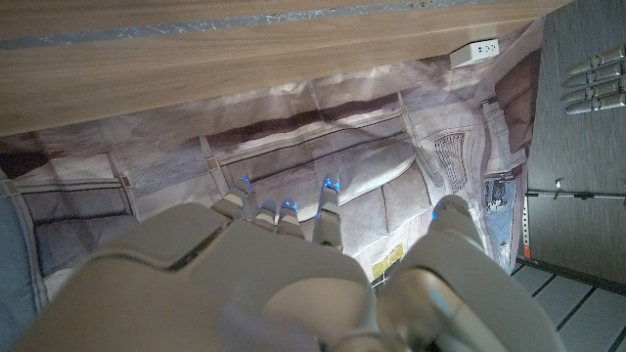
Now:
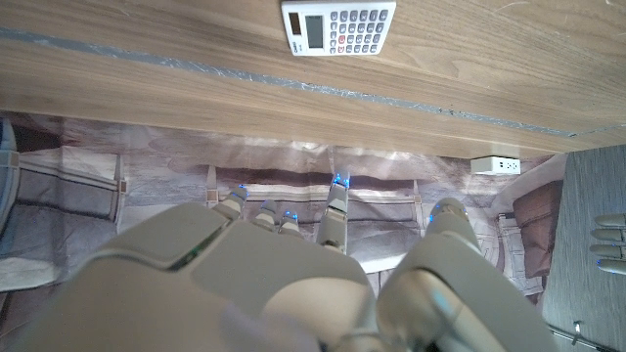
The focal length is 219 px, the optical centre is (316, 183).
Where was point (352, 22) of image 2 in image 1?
out of view
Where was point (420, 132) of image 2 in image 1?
[394, 37]
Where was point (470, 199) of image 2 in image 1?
[454, 95]
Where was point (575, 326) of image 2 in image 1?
[556, 183]
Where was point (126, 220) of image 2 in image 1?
[142, 210]
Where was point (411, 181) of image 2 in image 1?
[395, 94]
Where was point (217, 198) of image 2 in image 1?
[218, 165]
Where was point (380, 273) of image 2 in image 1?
[382, 187]
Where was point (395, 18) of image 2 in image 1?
out of view
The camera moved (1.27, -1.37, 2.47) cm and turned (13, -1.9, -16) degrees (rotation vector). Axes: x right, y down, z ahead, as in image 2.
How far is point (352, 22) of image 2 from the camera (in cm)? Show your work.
In image 1: out of view, so can't triangulate
Estimated depth ~ 17.5 cm
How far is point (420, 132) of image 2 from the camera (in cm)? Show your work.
In image 1: (394, 37)
Lens distortion: small, but non-square pixels can throw off triangulation
Estimated depth ~ 47.3 cm
